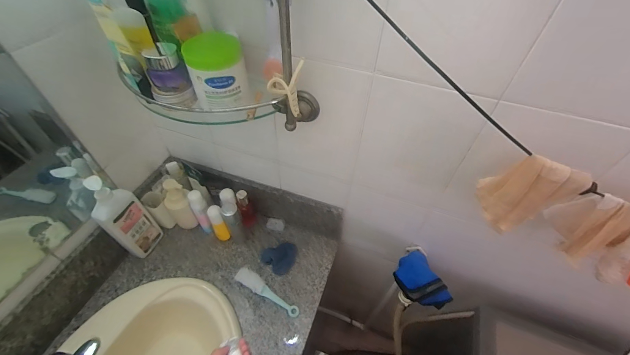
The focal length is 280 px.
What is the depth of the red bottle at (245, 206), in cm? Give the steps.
Edge pixels: (239, 190), (251, 225)
True size parallel to the image plane ≈ 11.6 cm
Apparent size = √((251 − 239)² + (225 − 190)²) = 37 px
Depth = focal length × true size ÷ apparent size = 280 × 11.6 ÷ 37 = 87.8 cm
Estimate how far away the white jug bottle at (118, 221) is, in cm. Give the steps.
Edge pixels: (84, 180), (155, 245)
True size parallel to the image plane ≈ 26.2 cm
Apparent size = √((155 − 84)² + (245 − 180)²) = 96 px
Depth = focal length × true size ÷ apparent size = 280 × 26.2 ÷ 96 = 76.4 cm
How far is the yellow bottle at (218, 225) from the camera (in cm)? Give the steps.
Edge pixels: (211, 205), (225, 241)
True size parallel to the image plane ≈ 11.3 cm
Apparent size = √((225 − 211)² + (241 − 205)²) = 39 px
Depth = focal length × true size ÷ apparent size = 280 × 11.3 ÷ 39 = 81.1 cm
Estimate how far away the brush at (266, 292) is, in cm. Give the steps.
Edge pixels: (237, 271), (299, 313)
True size parallel to the image plane ≈ 20.4 cm
Apparent size = √((299 − 237)² + (313 − 271)²) = 75 px
Depth = focal length × true size ÷ apparent size = 280 × 20.4 ÷ 75 = 76.2 cm
